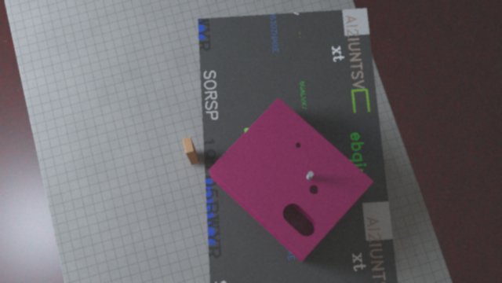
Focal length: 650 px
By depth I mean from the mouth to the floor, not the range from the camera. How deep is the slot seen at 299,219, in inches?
1.7 in.
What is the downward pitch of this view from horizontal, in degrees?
76 deg.
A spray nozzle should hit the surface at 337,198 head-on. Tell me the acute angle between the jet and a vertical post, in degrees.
0 deg.
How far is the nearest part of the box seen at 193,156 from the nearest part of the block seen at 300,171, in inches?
1.4 in.
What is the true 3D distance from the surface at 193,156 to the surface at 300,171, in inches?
7.0 in.
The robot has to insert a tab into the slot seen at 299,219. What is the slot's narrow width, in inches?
1.3 in.
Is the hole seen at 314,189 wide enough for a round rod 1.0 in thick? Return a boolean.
False
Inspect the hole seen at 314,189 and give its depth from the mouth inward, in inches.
0.4 in.
